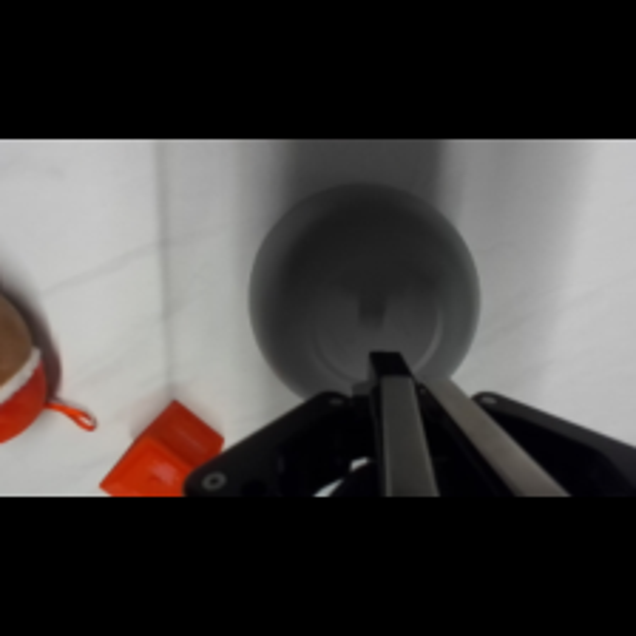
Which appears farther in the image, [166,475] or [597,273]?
[597,273]

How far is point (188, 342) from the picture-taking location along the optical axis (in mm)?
276

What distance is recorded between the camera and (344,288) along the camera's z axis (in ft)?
0.69

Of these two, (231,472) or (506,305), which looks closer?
(231,472)

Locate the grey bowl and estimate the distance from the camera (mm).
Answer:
(364,291), 210 mm

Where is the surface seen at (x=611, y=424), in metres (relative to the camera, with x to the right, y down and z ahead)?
(0.269, 0.094, 0.316)

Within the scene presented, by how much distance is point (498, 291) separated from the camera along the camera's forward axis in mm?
279

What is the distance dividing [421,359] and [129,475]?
0.22m

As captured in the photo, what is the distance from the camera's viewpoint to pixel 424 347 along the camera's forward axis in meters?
0.22

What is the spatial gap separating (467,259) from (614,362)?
0.19m

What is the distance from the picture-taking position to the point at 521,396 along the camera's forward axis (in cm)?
30.4

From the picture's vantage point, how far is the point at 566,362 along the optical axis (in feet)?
0.98

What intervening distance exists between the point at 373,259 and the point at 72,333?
240 mm

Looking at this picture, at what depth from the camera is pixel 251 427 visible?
298mm

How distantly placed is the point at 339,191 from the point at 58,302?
228 mm

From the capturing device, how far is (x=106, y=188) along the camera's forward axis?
0.25m

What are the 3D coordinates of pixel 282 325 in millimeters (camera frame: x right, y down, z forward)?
(-23, 2, 219)

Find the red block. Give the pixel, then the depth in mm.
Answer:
(160, 455), 247 mm

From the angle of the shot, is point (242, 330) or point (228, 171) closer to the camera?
point (228, 171)
